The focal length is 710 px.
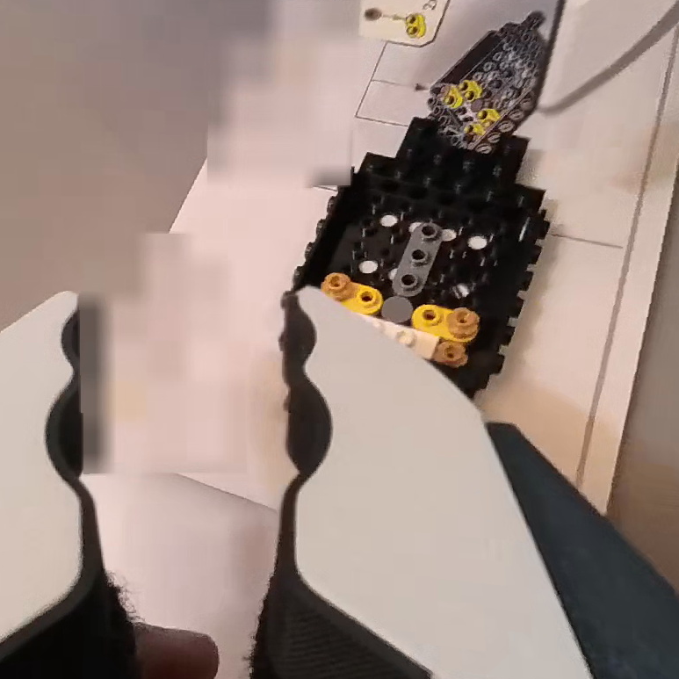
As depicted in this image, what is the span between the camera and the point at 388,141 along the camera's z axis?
22.1cm

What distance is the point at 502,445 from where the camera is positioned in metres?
0.10

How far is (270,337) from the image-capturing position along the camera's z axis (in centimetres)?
19.3

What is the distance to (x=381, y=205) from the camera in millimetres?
206

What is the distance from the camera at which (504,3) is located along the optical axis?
9.74 inches

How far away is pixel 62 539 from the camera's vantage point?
0.238 ft

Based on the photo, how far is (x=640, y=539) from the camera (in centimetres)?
17.0
